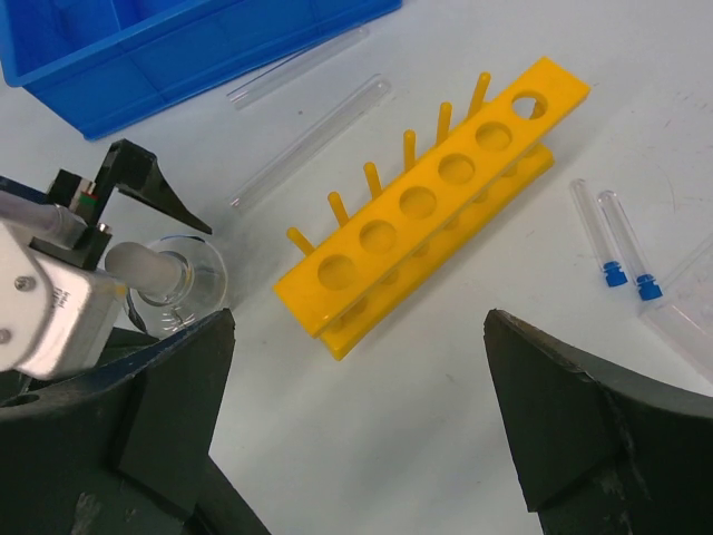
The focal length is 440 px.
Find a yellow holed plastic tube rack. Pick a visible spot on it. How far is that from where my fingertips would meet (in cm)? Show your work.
Where the fingertips would meet: pixel (358, 319), depth: about 14.9 cm
Yellow holed plastic tube rack: pixel (384, 250), depth: about 26.0 cm
Ahead = object depth - fingertip depth = 26.0 - 14.9 = 11.1 cm
Right of the fingertips: about 1.5 cm
Down from the fingertips: about -2.9 cm
Total distance = sqrt(ahead^2 + right^2 + down^2) = sqrt(11.1^2 + 1.5^2 + (-2.9)^2) = 11.6 cm
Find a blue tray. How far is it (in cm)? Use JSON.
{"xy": [107, 61], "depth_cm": 35.5}
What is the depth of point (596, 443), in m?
0.08
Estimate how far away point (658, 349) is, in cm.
30.0
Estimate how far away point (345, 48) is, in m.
0.42
